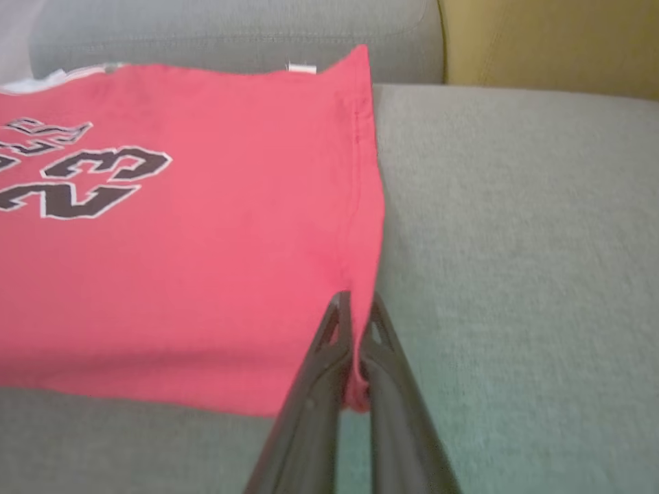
Ranking point column 38, row 243 and point column 431, row 30 by distance from the camera, which comes out farther?
Answer: point column 431, row 30
If you stretched a string from the garment at column 137, row 261 straight to point column 300, row 191, how long would it be? (in millimeters)
Answer: 101
From where this photo was taken, how far away is the garment at column 137, row 261? (in millimeters)
Answer: 192
I need to know which of point column 517, row 207 and point column 211, row 117 is farther from the camera.
Answer: point column 211, row 117
What's the distance between point column 431, row 30 and point column 515, row 263? (in millimeters)
Answer: 377
